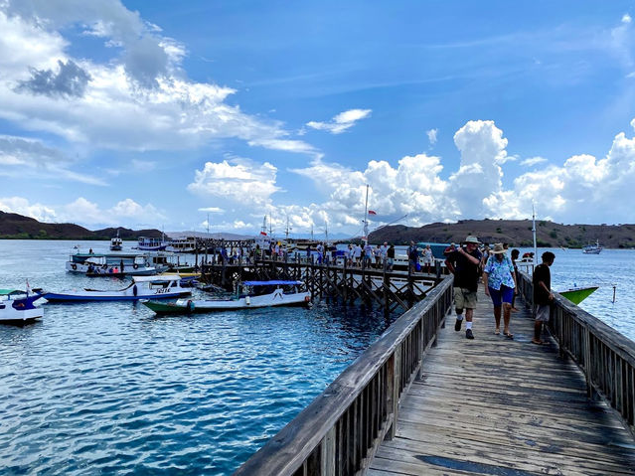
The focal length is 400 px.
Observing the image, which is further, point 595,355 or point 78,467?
point 78,467

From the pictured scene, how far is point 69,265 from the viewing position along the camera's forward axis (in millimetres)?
66637

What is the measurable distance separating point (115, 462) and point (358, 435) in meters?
9.01

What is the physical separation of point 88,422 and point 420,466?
36.5 feet

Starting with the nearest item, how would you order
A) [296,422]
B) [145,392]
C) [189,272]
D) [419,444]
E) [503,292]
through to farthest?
[296,422] < [419,444] < [503,292] < [145,392] < [189,272]

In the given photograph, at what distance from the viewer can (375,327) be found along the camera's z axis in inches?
1040

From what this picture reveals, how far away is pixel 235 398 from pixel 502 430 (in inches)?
404

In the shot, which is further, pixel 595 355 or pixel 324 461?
pixel 595 355

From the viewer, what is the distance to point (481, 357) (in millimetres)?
7506

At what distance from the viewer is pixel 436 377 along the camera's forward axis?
639 centimetres

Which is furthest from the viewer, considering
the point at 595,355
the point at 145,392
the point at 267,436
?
the point at 145,392

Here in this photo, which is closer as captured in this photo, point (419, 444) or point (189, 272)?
point (419, 444)

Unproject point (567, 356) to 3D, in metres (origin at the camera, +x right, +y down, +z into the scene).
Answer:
(4.44, 2.10, 7.18)

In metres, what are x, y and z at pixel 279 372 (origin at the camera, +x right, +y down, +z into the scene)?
(-1.50, 5.34, 16.06)

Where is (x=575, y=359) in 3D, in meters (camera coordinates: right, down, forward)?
(4.02, 1.89, 6.30)

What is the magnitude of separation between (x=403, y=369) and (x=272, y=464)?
3.60 m

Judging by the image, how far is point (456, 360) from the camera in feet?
24.1

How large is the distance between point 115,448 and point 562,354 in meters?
10.4

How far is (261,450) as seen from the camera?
70.2 inches

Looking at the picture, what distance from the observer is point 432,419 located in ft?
15.8

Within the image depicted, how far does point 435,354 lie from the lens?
7716 mm

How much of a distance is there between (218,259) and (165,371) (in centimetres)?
3865

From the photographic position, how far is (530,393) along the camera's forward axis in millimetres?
5763
